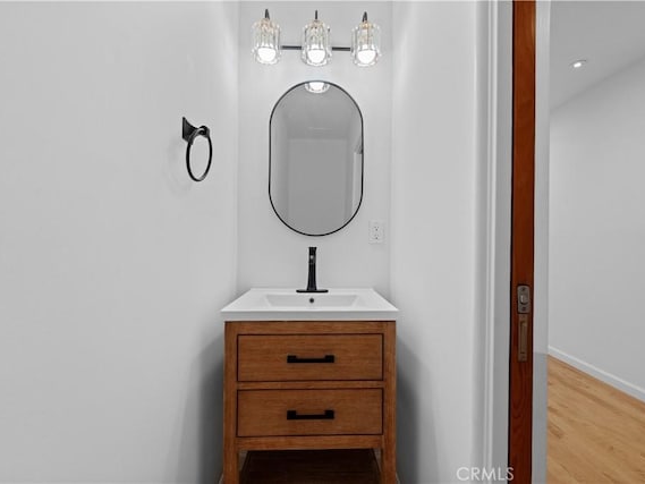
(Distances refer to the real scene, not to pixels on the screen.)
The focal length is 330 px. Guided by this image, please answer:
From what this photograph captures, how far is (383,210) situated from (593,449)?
1.65 m

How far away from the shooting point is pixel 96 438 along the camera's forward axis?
67 centimetres

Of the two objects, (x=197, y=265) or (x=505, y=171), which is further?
(x=197, y=265)

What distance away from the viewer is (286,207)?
182 centimetres

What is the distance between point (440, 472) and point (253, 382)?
67 cm

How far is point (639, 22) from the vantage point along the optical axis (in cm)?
206

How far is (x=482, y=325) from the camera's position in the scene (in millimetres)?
810

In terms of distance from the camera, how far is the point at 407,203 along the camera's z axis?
1.50 meters

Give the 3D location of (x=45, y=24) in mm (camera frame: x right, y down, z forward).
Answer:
(-457, -359, 551)

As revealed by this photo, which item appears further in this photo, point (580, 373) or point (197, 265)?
point (580, 373)

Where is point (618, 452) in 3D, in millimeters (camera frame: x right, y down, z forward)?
(1531, 1091, 1721)

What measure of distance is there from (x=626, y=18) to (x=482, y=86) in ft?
7.05

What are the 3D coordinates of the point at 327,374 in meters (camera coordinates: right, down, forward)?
(0.02, 0.48, 1.21)

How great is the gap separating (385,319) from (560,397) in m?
2.04

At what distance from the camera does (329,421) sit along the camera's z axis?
1.20 metres

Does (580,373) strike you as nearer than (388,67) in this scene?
No

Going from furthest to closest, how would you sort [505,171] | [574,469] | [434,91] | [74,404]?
[574,469]
[434,91]
[505,171]
[74,404]

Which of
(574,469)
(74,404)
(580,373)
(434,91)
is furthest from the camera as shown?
(580,373)

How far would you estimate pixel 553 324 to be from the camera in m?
3.29

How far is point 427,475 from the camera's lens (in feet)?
3.79

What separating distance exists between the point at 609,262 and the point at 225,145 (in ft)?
10.2

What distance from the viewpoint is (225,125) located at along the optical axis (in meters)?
1.56

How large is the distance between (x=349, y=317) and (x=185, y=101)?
930 mm
